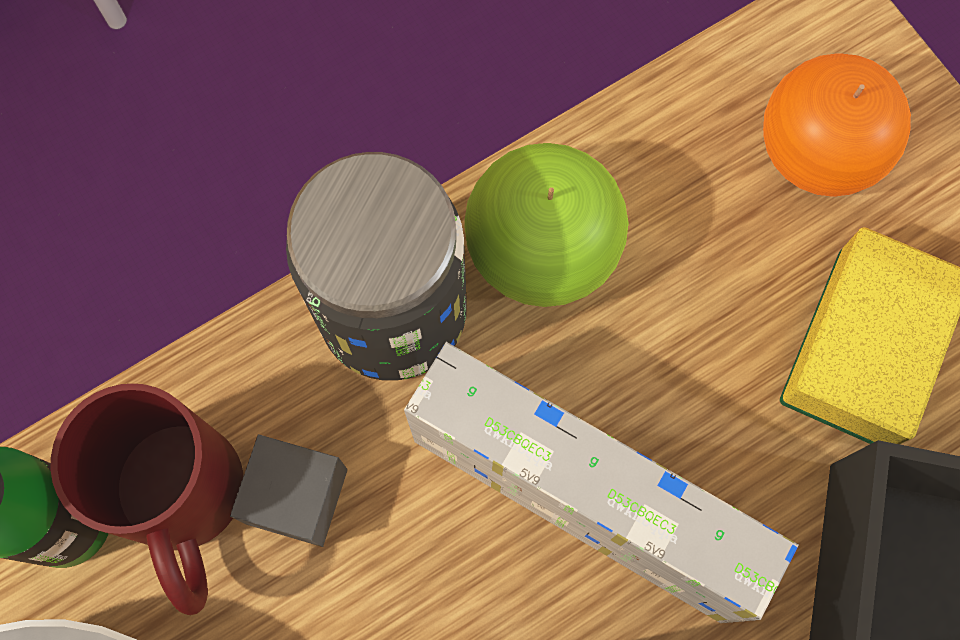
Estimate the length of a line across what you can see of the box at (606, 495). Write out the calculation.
True size ≈ 17.8 cm
Edge pixels: (418, 387), (774, 592)
Size in pixels = √((774 - 418)² + (592 - 387)²) = 411 px
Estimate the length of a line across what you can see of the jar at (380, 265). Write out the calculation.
True size ≈ 7.7 cm
Edge pixels: (306, 304), (461, 224)
Size in pixels = √((461 - 306)² + (304 - 224)²) = 174 px
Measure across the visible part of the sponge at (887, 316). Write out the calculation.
True size ≈ 10.0 cm
Edge pixels: (842, 430), (915, 248)
Size in pixels = √((915 - 842)² + (430 - 248)²) = 196 px
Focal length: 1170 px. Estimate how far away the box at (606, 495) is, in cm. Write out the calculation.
Distance = focal length · true size / size in pixels = 1170 · 17.8 / 411 = 50.7 cm
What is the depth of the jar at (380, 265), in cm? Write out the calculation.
Distance = focal length · true size / size in pixels = 1170 · 7.7 / 174 = 51.8 cm
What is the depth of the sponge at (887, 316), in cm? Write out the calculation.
Distance = focal length · true size / size in pixels = 1170 · 10.0 / 196 = 59.7 cm
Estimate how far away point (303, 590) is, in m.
0.59
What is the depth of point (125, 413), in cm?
55.3
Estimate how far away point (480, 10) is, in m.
1.73
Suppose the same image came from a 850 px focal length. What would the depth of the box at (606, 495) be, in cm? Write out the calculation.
Distance = focal length · true size / size in pixels = 850 · 17.8 / 411 = 36.8 cm
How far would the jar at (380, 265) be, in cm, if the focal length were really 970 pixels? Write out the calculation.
Distance = focal length · true size / size in pixels = 970 · 7.7 / 174 = 42.9 cm
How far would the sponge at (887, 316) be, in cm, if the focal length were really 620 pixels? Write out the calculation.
Distance = focal length · true size / size in pixels = 620 · 10.0 / 196 = 31.6 cm
